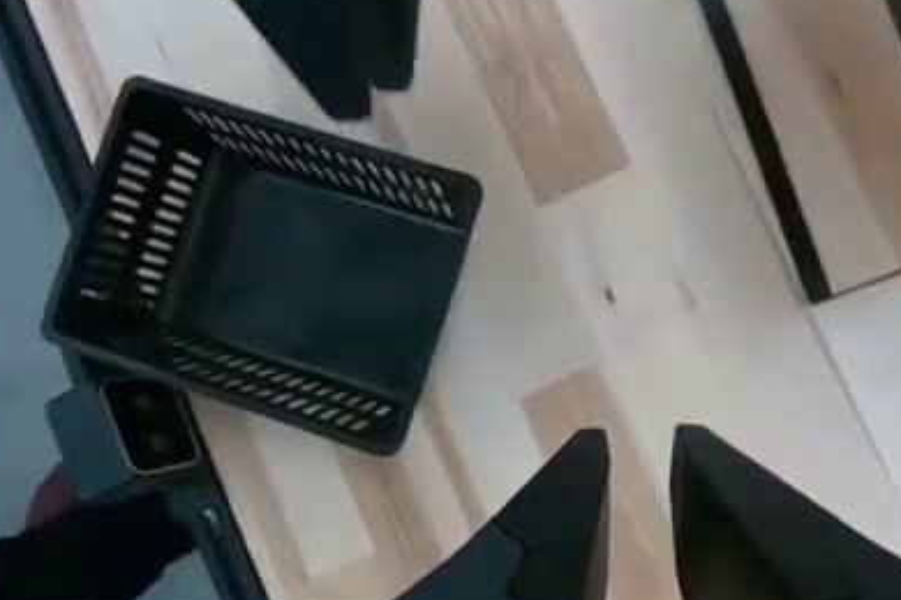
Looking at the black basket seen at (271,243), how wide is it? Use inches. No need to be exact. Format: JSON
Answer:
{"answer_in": 6}
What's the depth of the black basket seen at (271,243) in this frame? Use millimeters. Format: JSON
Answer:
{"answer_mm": 356}
